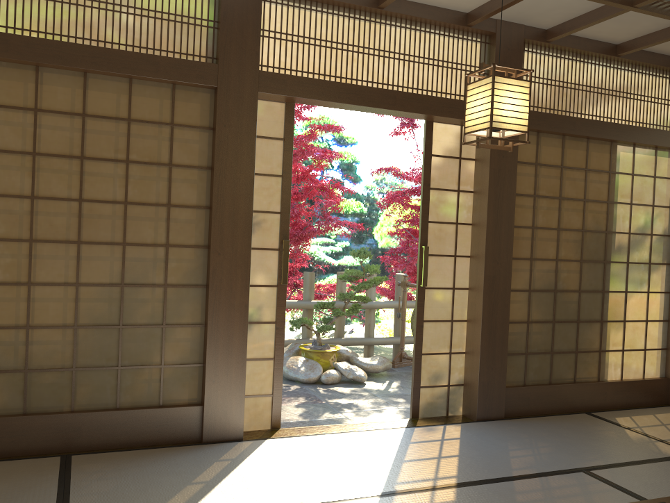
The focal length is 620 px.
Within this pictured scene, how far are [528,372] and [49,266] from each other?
141 inches

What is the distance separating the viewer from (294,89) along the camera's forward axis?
13.1ft

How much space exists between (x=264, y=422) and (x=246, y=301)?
2.96 ft

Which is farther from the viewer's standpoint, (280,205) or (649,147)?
(649,147)

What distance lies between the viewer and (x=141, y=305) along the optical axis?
12.4ft

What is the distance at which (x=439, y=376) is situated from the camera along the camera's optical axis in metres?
4.73

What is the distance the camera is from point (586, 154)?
5.05 metres

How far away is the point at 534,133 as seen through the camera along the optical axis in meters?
4.85

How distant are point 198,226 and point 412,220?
18.4ft

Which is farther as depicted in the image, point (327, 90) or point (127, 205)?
point (327, 90)

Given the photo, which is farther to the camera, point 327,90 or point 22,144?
point 327,90

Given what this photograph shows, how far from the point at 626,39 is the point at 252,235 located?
3.35m

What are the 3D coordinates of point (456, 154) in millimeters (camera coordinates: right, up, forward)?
(928, 740, 4712)

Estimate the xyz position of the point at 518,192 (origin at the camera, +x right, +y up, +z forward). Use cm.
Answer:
(143, 46, 481)

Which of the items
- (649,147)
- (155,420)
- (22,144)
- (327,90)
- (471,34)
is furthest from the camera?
(649,147)

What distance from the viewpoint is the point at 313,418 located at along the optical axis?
4.85 metres

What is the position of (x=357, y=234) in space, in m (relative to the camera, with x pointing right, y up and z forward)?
(0.41, 0.31, 11.04)

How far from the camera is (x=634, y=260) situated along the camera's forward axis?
5.31 metres

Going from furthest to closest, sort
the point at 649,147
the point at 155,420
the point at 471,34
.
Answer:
the point at 649,147 > the point at 471,34 > the point at 155,420

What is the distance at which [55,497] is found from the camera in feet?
9.75

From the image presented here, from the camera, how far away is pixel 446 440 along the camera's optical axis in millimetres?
4139

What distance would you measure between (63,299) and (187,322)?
0.74 m

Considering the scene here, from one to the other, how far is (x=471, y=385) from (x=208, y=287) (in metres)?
2.17
